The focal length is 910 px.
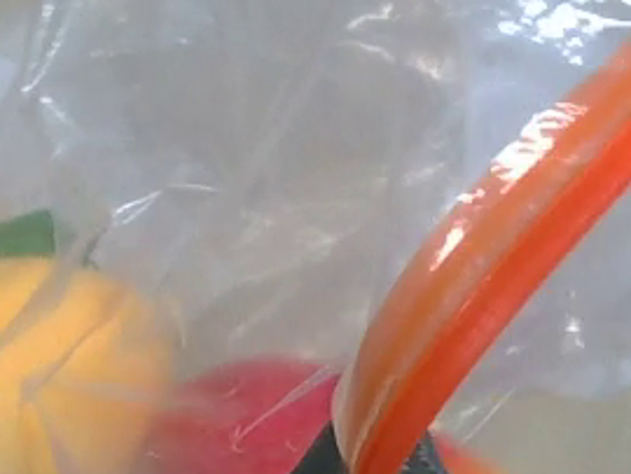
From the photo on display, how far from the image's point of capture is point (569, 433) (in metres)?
0.374

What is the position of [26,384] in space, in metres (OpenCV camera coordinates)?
(-0.084, 0.044, 0.279)

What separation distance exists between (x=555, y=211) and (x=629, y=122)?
12mm

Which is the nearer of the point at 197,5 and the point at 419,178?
the point at 419,178

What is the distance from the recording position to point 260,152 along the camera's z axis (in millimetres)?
349

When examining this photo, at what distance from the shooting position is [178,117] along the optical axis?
13.97 inches

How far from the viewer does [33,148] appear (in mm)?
348

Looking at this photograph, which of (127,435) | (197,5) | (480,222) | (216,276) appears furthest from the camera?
(197,5)

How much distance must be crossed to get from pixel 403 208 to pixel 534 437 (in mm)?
115

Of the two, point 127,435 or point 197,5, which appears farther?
point 197,5

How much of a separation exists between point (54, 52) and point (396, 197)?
0.465 ft

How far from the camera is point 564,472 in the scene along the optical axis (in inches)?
14.54

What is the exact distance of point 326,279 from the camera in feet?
1.090

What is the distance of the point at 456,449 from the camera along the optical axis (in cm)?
35.7

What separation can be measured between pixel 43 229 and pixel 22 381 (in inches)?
2.59

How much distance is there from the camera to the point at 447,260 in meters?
0.093

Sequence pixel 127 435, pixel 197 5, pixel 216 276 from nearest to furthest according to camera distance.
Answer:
1. pixel 127 435
2. pixel 216 276
3. pixel 197 5

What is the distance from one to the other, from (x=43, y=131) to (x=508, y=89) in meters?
0.176

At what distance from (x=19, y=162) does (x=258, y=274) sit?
96 mm

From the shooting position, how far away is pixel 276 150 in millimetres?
349

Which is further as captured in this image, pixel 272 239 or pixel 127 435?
pixel 272 239

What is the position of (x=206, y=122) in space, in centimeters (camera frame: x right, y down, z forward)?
(-4.0, -4.3, 35.4)

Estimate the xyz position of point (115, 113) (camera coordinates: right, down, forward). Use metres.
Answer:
(-0.074, -0.047, 0.355)
